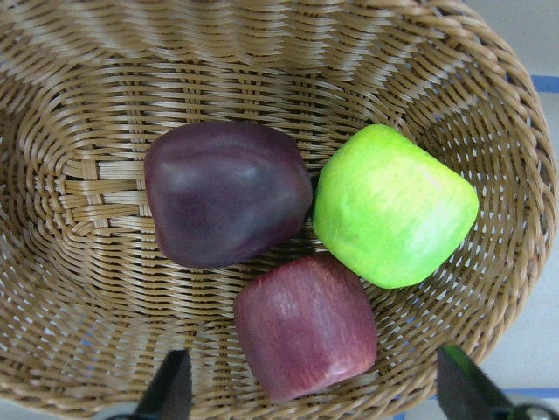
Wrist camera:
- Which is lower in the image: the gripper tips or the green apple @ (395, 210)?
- the gripper tips
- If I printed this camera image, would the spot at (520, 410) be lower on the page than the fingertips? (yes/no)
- yes
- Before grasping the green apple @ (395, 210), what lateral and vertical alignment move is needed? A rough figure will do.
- right by 42 millimetres, then up by 54 millimetres
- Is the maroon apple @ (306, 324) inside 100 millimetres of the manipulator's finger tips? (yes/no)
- yes
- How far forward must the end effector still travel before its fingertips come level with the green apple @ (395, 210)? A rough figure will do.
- ~37 millimetres
